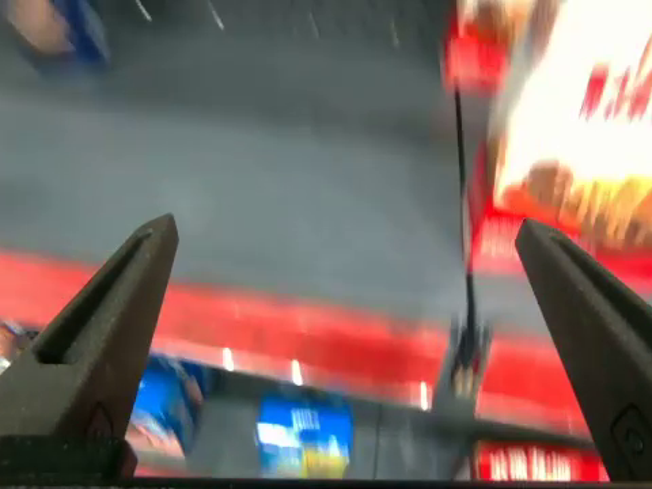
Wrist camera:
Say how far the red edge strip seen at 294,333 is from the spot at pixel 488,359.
Looks like 9.6 centimetres.
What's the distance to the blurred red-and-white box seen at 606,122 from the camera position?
Roughly 17.4 centimetres.
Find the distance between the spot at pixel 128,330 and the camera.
8.9 centimetres, roughly.
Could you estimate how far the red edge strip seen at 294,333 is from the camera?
The depth is 22.7 centimetres.
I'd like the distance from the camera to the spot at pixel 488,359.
Estimated at 21.4 centimetres.
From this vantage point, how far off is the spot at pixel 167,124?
Around 31.6 centimetres.
